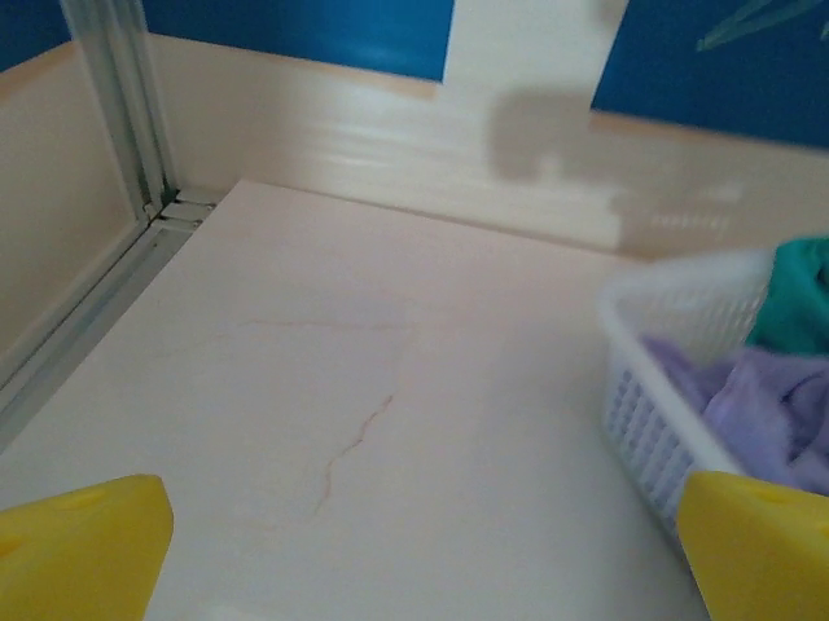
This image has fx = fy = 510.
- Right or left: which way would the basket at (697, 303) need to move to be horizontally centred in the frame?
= left
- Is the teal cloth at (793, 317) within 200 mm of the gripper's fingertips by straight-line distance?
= nope
